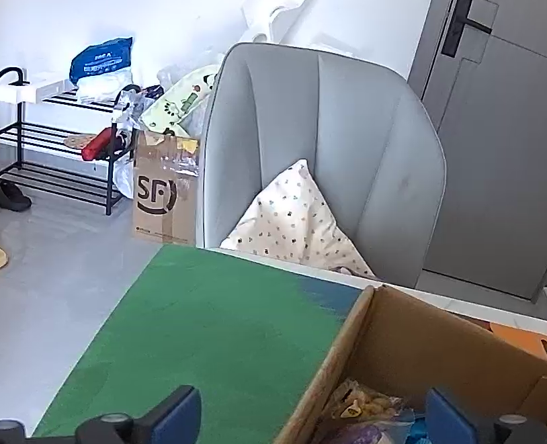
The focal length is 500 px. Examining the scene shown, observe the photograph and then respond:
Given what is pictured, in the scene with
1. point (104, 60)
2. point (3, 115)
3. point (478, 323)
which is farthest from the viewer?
point (3, 115)

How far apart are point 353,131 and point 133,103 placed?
40.39 inches

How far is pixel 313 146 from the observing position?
868mm

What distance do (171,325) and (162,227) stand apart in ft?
4.702

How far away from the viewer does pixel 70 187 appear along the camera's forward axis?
2.014m

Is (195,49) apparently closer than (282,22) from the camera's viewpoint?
No

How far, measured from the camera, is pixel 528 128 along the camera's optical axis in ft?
5.624

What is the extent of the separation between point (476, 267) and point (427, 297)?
1651 mm

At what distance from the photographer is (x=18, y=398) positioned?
1.104m

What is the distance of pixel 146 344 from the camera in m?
0.360

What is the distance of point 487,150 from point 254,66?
1.312 metres

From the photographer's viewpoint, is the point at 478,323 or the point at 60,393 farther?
the point at 478,323

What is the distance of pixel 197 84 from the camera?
5.120 ft

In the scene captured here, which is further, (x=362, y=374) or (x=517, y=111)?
(x=517, y=111)

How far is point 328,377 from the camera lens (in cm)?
22.9

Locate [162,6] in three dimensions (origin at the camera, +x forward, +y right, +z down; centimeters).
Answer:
(177.6, -43.3, -83.5)

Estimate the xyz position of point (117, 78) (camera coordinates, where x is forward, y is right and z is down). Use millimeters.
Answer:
(1810, -601, -556)

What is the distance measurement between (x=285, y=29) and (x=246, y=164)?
1.053 meters

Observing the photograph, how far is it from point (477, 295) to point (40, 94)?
1.938 meters

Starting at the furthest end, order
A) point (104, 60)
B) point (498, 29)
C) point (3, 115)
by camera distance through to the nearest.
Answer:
point (3, 115)
point (104, 60)
point (498, 29)

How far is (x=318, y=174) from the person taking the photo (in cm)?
88.8

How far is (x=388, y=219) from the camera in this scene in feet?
2.987

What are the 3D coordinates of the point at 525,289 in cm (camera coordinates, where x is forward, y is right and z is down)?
(198.9, 110.5, 28.1)
